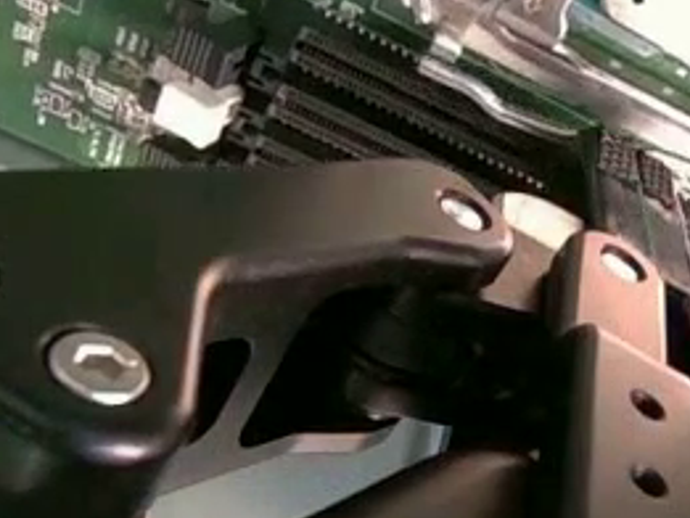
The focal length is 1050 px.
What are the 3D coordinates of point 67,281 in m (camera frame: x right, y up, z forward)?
(-0.021, -0.002, 0.086)

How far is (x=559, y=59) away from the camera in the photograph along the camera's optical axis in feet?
0.49

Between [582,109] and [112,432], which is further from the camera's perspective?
[582,109]

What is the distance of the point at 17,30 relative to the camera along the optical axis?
17.2cm

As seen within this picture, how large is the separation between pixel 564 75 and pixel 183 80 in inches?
2.07

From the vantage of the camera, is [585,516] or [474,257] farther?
[474,257]

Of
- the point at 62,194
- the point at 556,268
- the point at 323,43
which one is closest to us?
the point at 62,194

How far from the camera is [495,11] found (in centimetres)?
14.3

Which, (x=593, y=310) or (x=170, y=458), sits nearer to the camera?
(x=170, y=458)

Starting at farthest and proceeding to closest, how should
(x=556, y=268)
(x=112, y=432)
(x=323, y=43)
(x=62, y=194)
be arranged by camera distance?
(x=323, y=43)
(x=556, y=268)
(x=62, y=194)
(x=112, y=432)

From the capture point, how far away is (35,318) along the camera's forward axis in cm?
8.2

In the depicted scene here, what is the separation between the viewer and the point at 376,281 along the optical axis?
0.11 meters

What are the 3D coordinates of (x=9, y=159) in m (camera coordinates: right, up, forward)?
(-0.053, 0.015, 0.184)

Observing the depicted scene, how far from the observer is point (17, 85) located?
7.03 inches

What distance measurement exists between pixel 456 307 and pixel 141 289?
0.04 meters

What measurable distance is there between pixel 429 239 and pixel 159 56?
0.230ft

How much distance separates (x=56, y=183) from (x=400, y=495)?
40 millimetres

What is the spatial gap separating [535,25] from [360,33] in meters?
0.03

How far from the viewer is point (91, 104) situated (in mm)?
178

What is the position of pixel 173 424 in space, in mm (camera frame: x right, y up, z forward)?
(-12, -12, 78)

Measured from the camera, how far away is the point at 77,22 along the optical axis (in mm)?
168

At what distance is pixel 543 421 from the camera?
3.89 inches

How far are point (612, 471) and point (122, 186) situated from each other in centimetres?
5.1
